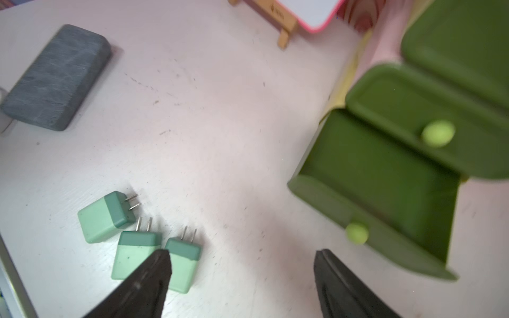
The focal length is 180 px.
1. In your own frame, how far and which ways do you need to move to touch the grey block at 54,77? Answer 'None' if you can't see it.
Left 11.4 inches / up 2.8 inches / forward 8.7 inches.
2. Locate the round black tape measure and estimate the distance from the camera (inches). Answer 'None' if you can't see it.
None
